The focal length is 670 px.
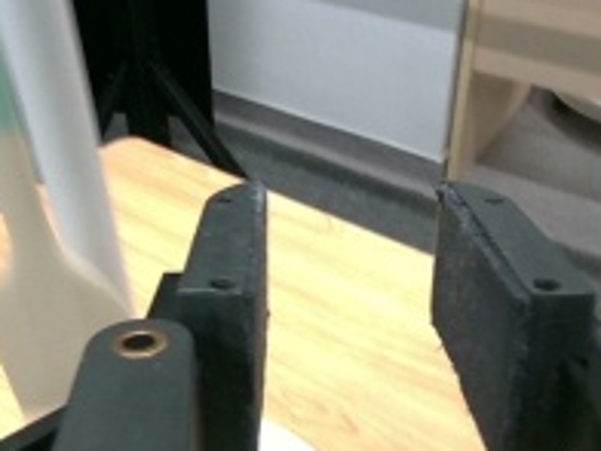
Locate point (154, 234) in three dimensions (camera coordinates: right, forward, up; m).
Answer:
(-0.134, 0.615, -0.008)

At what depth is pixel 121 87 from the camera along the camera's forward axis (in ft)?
5.333

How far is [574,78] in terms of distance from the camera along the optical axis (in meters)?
1.393

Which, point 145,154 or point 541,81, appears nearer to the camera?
point 145,154

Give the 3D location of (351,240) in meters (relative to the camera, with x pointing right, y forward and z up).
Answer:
(0.045, 0.606, -0.013)

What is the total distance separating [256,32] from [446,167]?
623 millimetres

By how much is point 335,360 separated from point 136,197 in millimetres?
281

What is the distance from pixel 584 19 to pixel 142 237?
1.091 metres

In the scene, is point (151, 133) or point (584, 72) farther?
point (151, 133)

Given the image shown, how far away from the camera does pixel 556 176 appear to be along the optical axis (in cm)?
173.9

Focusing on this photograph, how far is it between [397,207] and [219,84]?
0.687m

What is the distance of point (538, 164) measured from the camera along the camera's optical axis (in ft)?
5.880

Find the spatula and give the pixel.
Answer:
[16,194]

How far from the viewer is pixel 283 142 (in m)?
1.887

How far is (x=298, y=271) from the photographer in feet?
1.885

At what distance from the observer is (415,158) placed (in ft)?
5.539

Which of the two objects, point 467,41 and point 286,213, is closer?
point 286,213

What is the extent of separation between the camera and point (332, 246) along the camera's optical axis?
1.965 ft
